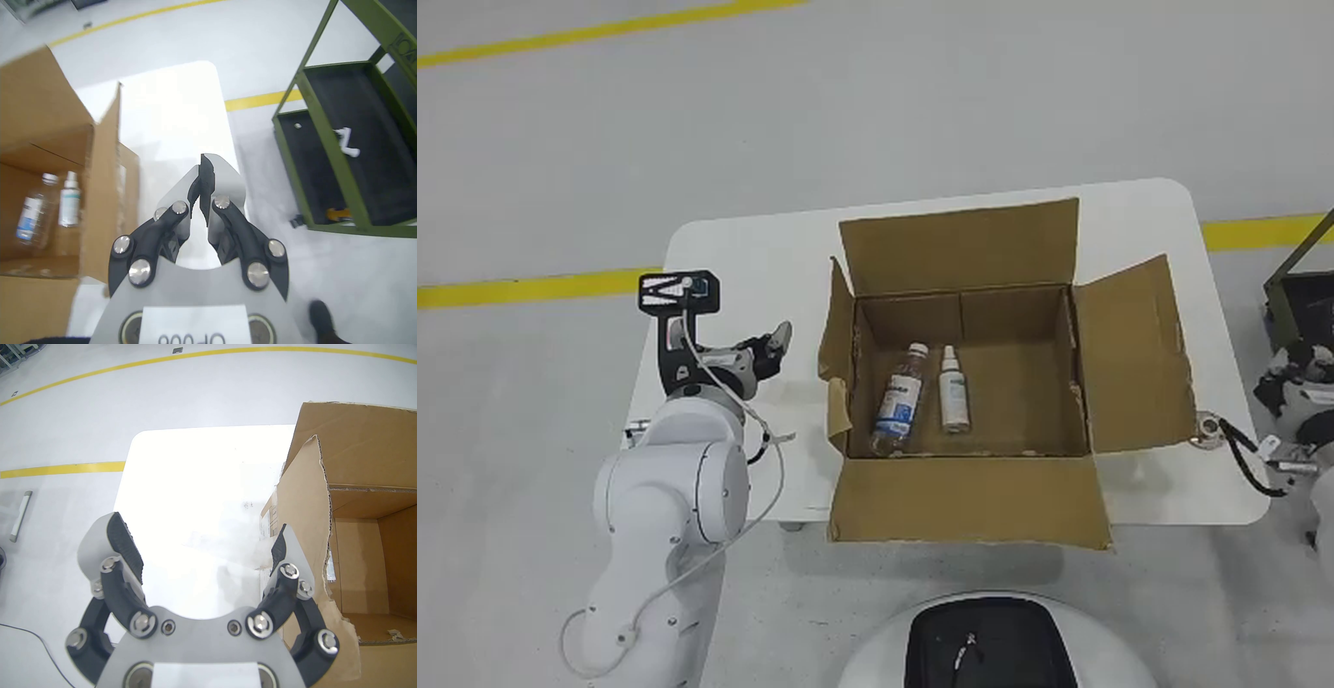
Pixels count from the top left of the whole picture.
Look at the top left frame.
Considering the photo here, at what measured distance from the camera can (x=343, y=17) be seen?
1.371 m

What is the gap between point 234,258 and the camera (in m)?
0.073

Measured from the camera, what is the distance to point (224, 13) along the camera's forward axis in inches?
59.42

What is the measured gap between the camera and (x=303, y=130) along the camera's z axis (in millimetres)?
901

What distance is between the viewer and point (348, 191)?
1.588 ft

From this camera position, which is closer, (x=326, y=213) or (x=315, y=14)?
(x=326, y=213)

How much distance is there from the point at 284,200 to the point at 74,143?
98.2 centimetres

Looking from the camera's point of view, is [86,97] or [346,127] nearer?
[86,97]

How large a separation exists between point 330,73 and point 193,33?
4.454 ft

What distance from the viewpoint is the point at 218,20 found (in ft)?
4.864

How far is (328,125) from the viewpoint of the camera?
53.3cm

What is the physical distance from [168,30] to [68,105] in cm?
179.7

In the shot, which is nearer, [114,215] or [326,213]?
[114,215]

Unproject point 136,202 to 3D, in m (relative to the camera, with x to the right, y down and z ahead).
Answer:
(-0.155, 0.084, 0.367)

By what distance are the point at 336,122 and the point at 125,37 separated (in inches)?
79.00

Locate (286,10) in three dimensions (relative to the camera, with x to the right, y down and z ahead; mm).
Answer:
(865, -1592, 1451)

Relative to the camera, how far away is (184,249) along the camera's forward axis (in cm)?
33.7

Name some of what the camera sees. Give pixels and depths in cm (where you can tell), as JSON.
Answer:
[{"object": "box", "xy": [39, 97], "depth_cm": 22.7}, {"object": "clear bottle", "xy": [30, 209]}, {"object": "green metal cart", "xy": [347, 184], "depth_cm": 48.5}]
